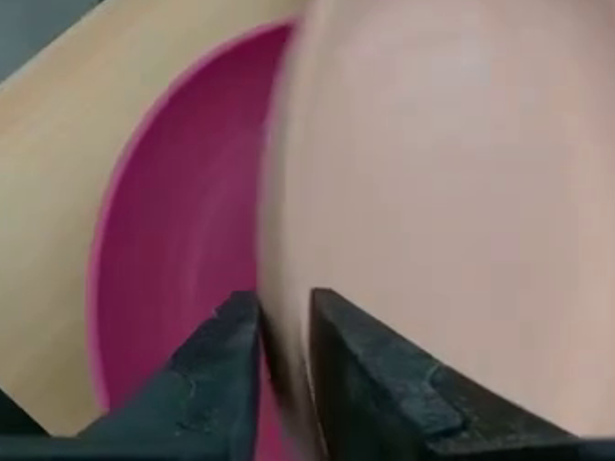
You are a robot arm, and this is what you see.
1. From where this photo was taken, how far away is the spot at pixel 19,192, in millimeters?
The camera is 206 mm from the spot at pixel 19,192.
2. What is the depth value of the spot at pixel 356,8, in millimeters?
About 138 mm.
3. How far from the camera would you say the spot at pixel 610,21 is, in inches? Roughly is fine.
8 in or so.
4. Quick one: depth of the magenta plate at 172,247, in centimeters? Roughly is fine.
Roughly 22 cm from the viewpoint.
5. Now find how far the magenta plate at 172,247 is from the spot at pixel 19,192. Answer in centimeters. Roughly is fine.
I'd say 6 cm.
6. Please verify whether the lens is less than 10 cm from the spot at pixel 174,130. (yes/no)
no
